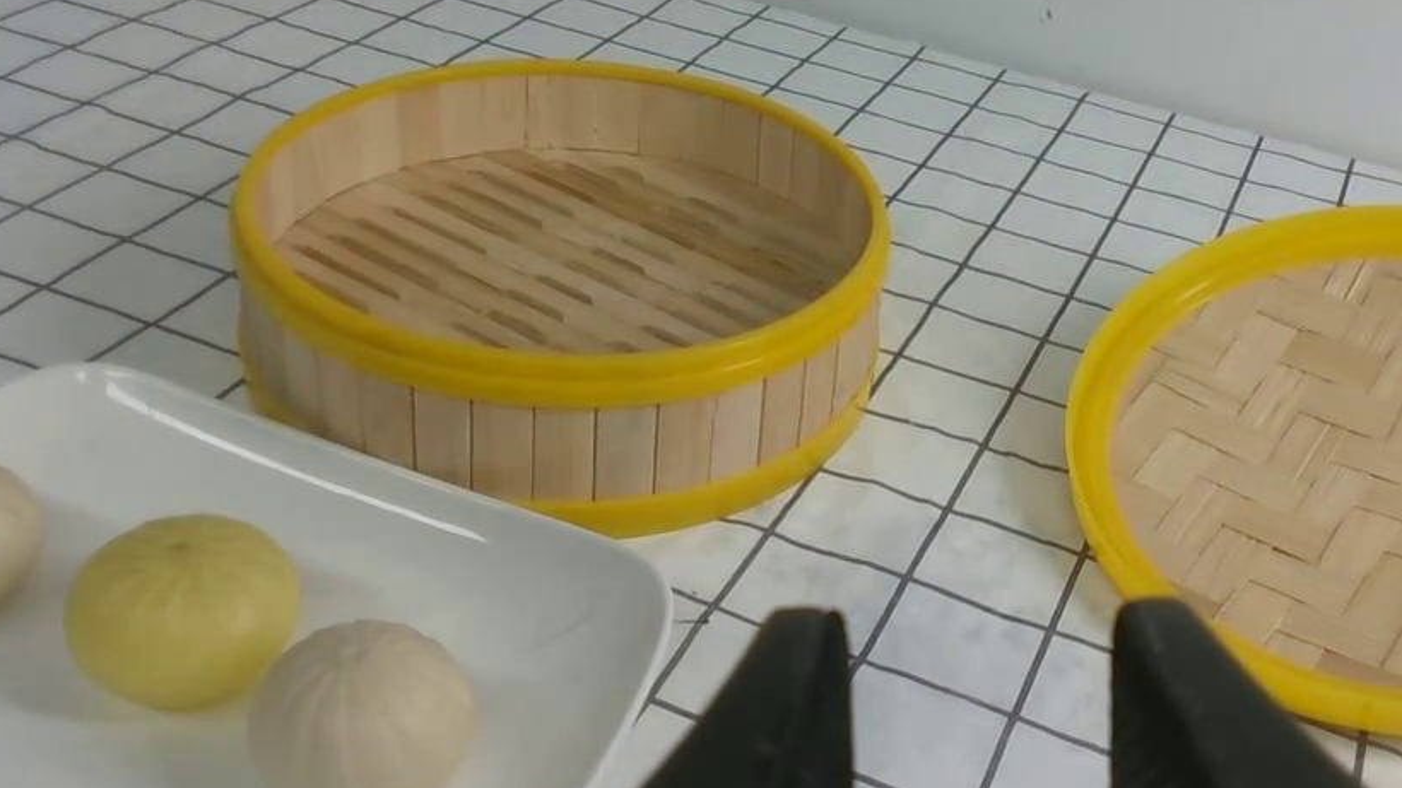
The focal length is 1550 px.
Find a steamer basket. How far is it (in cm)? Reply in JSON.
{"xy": [561, 248], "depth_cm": 59.1}
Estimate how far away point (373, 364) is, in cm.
46.5
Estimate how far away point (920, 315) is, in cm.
63.2
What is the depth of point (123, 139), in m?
0.678
